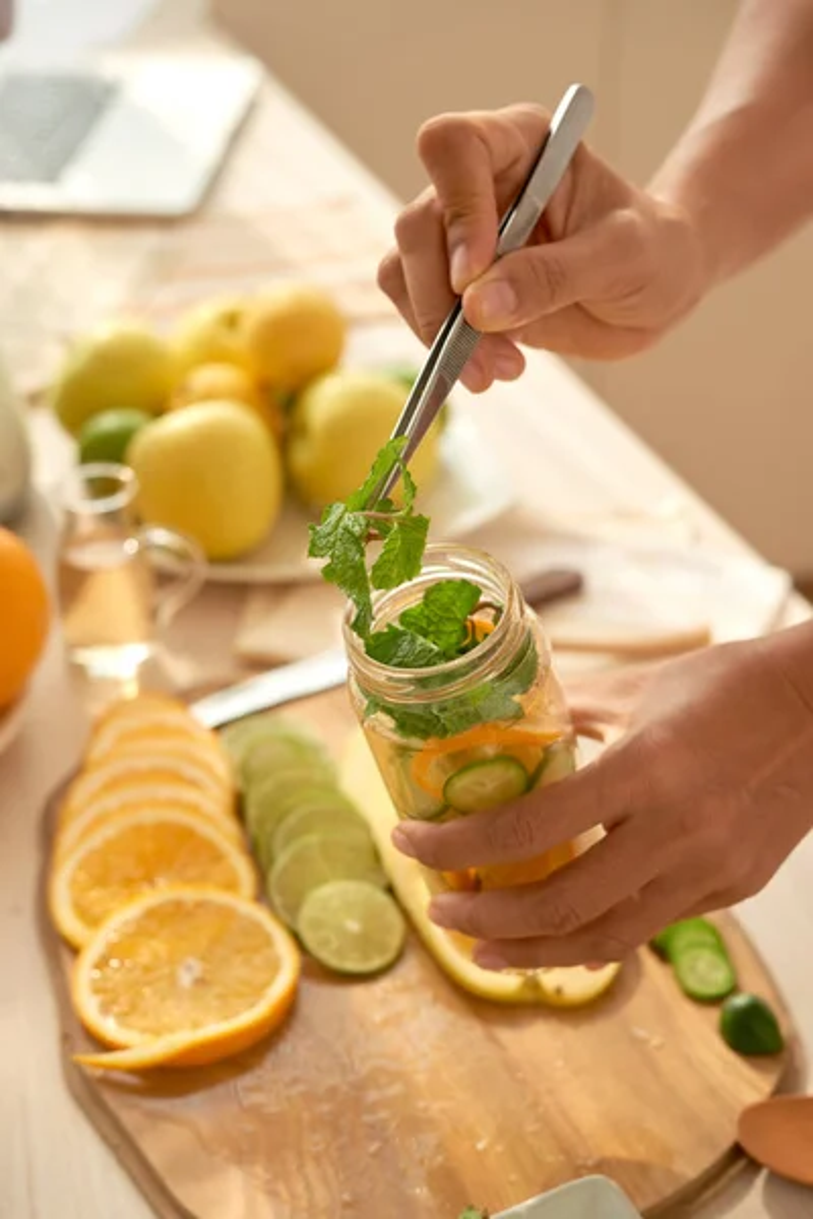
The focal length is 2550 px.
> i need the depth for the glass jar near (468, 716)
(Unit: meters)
0.829 m
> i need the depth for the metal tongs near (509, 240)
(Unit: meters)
0.935 m
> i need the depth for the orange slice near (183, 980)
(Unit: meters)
0.946 m
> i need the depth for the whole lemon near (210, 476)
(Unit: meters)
1.159 m
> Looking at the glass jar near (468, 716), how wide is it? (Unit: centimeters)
6.6 cm
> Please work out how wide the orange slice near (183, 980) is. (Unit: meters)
0.085 m
